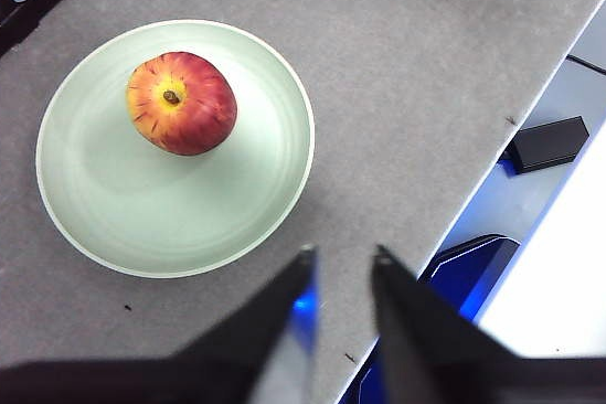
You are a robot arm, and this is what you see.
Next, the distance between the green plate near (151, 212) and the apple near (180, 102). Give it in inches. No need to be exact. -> About 4 in.
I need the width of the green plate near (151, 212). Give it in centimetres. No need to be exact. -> About 20 cm.
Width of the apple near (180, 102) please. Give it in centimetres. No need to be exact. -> About 7 cm.
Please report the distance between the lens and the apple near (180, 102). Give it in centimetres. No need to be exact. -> About 33 cm.
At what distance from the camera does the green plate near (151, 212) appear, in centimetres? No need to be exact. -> About 38 cm.
